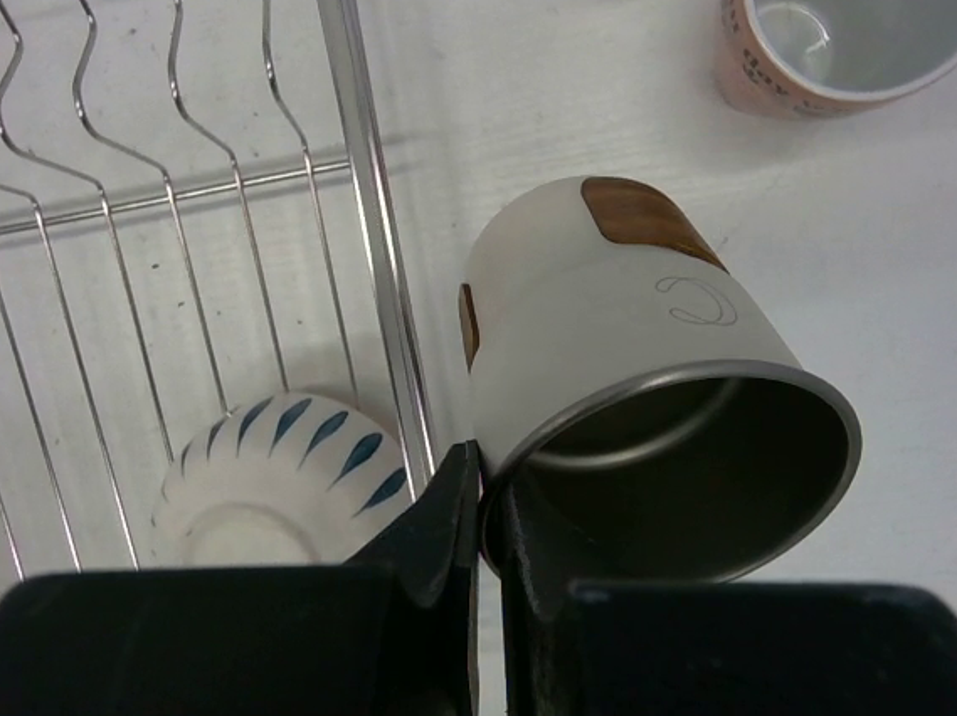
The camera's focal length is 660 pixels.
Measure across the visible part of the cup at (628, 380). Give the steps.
Actual span ≈ 6.2 cm
Edges: (471, 396), (798, 363)
Span in pixels = √((798 - 471)² + (396 - 363)²) = 329 px
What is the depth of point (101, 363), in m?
0.312
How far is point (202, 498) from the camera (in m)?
0.235
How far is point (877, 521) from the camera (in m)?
0.284
